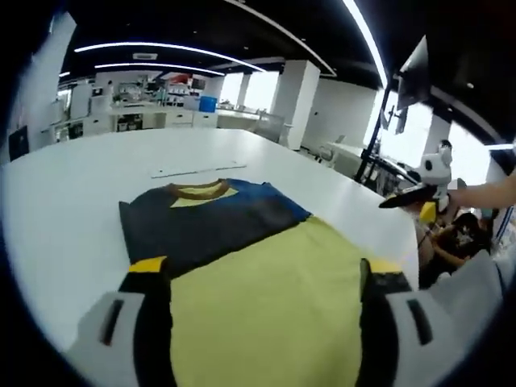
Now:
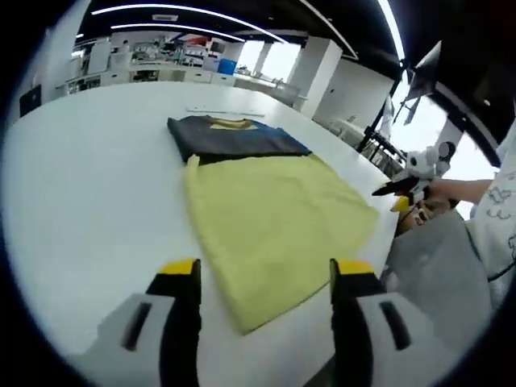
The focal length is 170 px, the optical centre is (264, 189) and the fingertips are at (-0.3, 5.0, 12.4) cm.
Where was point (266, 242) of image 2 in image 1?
out of view
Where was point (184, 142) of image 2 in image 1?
[133, 241]
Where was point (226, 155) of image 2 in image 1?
[193, 259]
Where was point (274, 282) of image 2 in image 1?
out of view
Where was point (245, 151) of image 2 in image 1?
[220, 244]
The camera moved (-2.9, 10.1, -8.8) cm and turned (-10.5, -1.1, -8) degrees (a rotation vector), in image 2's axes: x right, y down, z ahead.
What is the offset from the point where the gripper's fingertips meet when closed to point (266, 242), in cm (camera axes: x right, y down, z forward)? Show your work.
In image 1: out of view, so can't triangulate
Depth by eye ≈ 18.9 cm
Right of the camera ≈ 0.2 cm
Down from the camera ≈ 6.1 cm
Offset = (right, down, depth) - fingertips = (0.2, 6.1, 18.9) - (-0.3, 5.0, 12.4) = (0.5, 1.1, 6.5) cm
If I closed now, would that point be between the fingertips? no
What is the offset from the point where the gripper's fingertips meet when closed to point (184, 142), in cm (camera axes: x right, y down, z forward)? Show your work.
In image 1: (133, 241)
Lens distortion: too large to triangulate
Depth by eye ≈ 27.0 cm
Right of the camera ≈ -14.2 cm
Down from the camera ≈ -8.3 cm
Offset = (right, down, depth) - fingertips = (-14.2, -8.3, 27.0) - (-0.3, 5.0, 12.4) = (-13.9, -13.3, 14.6) cm
If I closed now, would that point be between the fingertips? no
